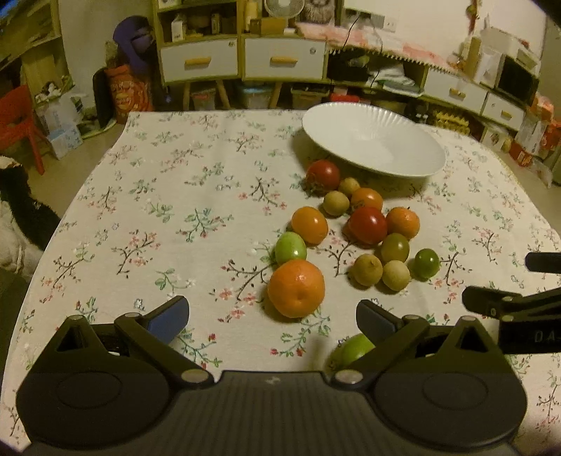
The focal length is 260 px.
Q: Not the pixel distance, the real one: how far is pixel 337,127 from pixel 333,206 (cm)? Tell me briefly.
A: The Euclidean distance from pixel 337,127 to pixel 333,206 measures 17.5 centimetres.
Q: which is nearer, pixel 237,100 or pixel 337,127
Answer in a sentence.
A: The nearer to the camera, of pixel 237,100 and pixel 337,127, is pixel 337,127.
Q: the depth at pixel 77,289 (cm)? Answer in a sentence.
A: The distance from the camera to pixel 77,289 comes out to 19.8 centimetres.
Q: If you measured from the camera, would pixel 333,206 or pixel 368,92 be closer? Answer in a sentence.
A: Between pixel 333,206 and pixel 368,92, the lens is nearest to pixel 333,206.
